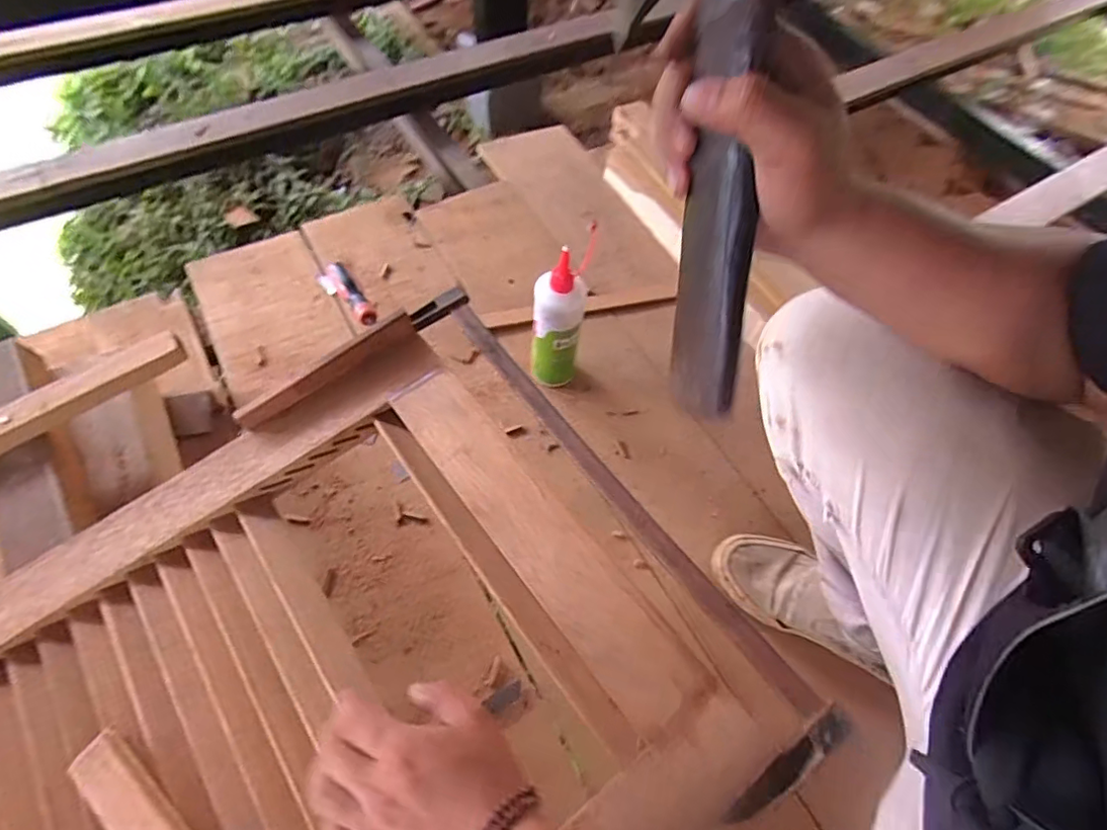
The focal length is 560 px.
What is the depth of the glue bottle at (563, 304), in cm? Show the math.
Opposite edges: (591, 225), (568, 384)
Actual size ≈ 21.5 cm
Size in the image = √((591 − 568)² + (384 − 225)²) = 161 px
Distance = focal length × actual size / size in the image = 560 × 21.5 / 161 = 74.8 cm
